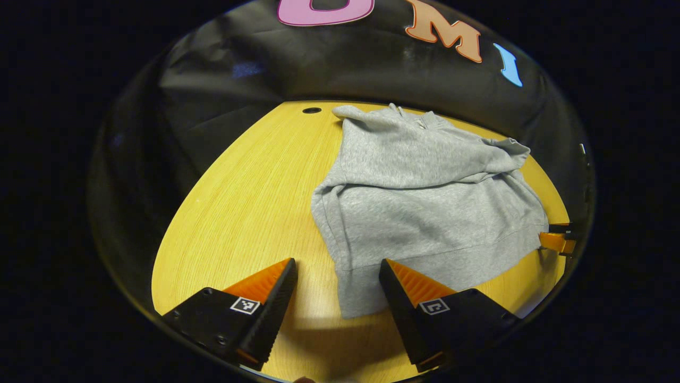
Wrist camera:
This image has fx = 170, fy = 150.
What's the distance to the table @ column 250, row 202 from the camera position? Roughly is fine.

19 centimeters

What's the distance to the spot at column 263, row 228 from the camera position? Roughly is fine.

17 centimeters

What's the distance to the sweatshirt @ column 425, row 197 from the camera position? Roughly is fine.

19 centimeters

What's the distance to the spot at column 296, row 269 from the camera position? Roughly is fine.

13 centimeters

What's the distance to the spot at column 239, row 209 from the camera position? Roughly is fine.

18 centimeters

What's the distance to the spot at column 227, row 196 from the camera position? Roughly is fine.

20 centimeters

